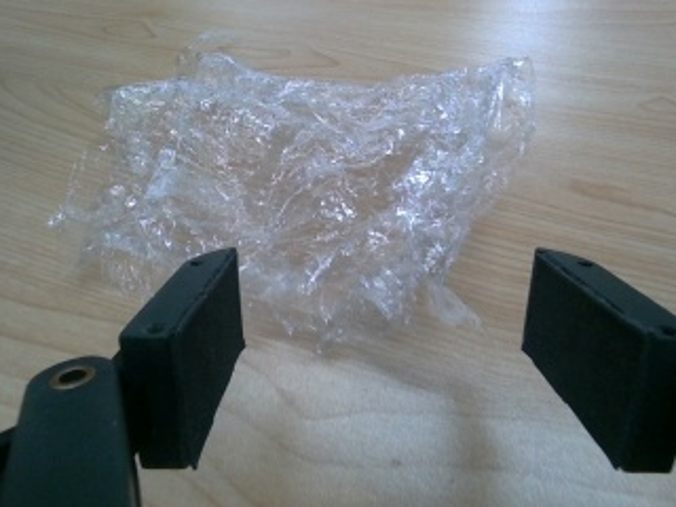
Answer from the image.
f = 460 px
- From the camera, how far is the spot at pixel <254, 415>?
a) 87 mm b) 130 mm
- b)
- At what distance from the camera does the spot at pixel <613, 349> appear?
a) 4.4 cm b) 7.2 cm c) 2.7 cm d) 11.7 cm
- b)
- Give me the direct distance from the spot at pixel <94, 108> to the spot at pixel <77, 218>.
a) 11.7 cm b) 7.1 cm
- b)
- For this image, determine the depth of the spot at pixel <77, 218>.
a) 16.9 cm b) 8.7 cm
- a)
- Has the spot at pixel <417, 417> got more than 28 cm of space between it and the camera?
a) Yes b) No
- b)
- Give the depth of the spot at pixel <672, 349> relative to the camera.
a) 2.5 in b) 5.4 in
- a)
